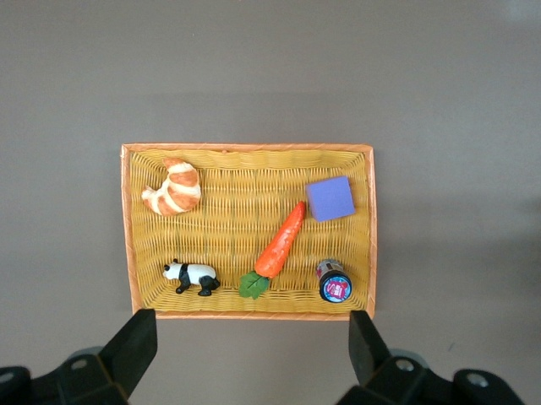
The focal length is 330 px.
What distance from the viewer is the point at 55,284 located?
0.593m

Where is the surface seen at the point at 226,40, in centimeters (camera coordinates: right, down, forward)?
(-8.0, -28.3, 55.3)

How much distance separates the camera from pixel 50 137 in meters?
0.569

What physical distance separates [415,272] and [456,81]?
343 mm

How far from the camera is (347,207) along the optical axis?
509mm

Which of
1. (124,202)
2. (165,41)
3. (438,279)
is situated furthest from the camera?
(438,279)

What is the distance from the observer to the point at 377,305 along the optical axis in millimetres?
596

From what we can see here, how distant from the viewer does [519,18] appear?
0.550m

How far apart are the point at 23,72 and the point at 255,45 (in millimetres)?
402

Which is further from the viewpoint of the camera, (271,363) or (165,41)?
(271,363)

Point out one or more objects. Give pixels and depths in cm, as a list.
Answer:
- tray (127, 228): 51.7 cm

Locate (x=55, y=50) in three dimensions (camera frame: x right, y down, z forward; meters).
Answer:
(-0.372, -0.267, 0.555)

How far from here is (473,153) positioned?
0.571 metres

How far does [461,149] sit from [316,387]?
0.508 m

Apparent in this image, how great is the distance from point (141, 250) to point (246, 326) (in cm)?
23.2

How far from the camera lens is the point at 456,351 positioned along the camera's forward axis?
23.78 inches

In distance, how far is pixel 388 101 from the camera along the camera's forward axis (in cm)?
56.2

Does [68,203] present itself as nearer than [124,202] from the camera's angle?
No
